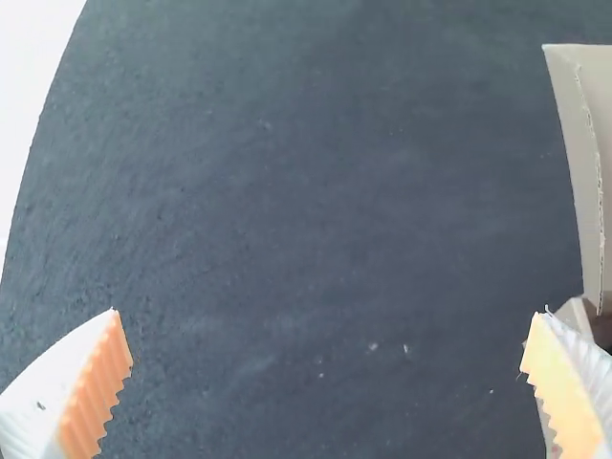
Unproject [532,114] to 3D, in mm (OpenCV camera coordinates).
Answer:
(165, -102, 392)

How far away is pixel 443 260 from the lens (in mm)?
339

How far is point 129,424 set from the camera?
0.970 ft

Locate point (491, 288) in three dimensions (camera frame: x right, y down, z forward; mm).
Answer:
(105, 32, 329)

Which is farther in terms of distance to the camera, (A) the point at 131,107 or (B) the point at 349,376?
(A) the point at 131,107

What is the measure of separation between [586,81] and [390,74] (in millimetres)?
217

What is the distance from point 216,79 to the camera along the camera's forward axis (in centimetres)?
41.9

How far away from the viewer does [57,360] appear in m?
0.102

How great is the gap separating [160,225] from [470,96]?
26.1 centimetres

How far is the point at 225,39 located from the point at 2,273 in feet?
0.937

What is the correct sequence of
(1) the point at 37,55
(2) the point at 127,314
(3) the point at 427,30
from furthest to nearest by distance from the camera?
(1) the point at 37,55, (3) the point at 427,30, (2) the point at 127,314

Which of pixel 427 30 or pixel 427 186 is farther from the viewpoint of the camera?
pixel 427 30

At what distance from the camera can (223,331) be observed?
323 millimetres

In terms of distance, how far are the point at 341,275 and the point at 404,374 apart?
0.246 feet

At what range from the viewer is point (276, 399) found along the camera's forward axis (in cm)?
30.3

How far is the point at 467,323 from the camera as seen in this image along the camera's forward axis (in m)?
0.319

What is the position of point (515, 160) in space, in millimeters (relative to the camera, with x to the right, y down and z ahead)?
(140, -59, 373)

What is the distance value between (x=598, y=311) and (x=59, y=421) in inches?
9.29

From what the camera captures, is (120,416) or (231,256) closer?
(120,416)

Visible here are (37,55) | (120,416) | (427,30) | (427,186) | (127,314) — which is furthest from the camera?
(37,55)

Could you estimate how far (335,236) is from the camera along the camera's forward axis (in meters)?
0.349

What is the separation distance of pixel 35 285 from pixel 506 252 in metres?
0.343

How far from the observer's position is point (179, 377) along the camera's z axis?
31.0 centimetres
